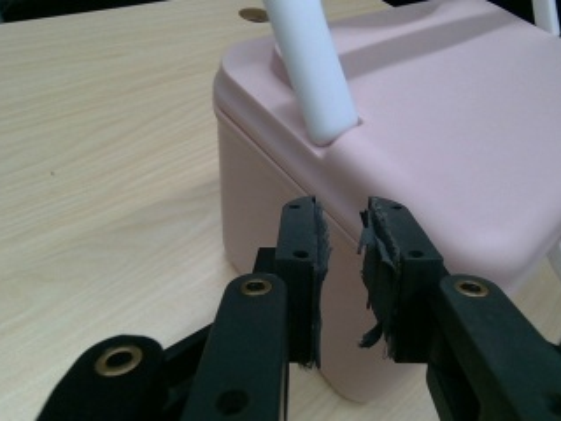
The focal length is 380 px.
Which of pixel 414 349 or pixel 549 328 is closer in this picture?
pixel 414 349

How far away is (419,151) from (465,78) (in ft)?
0.218

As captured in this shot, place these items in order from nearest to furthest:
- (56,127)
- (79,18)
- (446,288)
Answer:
(446,288) → (56,127) → (79,18)

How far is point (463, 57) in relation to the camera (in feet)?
0.599

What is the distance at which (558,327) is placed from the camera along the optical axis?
0.262m

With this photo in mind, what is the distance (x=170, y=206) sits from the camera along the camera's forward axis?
0.987ft

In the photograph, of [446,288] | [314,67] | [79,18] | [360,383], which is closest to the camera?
[446,288]

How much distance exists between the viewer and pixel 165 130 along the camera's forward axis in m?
0.359

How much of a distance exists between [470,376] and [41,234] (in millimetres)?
292

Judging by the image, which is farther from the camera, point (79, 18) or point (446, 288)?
point (79, 18)

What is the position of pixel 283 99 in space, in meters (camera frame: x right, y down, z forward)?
(0.001, -0.045, 0.154)

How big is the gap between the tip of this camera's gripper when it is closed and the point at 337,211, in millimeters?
22

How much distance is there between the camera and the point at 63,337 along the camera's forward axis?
0.229 m

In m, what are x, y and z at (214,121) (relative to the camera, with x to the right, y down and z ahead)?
(-0.063, -0.086, 0.375)

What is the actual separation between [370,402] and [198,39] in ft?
1.461

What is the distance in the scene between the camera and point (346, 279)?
0.505 feet

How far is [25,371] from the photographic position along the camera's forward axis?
0.216 m

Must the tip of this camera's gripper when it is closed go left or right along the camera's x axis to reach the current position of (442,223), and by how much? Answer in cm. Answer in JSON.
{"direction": "right", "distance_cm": 2.5}

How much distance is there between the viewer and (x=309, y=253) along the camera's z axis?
7.6cm

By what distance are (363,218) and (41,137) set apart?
331 mm

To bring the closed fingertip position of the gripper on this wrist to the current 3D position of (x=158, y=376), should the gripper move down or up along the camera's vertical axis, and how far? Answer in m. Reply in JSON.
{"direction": "down", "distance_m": 0.016}

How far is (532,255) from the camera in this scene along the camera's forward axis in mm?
113

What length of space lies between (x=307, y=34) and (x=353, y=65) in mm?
46

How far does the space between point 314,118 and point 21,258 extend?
0.753 ft

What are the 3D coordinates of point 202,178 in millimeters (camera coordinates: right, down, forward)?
(-64, -27, 324)

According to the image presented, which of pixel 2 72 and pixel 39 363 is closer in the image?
pixel 39 363

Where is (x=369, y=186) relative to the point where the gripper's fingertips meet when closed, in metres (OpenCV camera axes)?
(0.011, -0.015, 0.013)
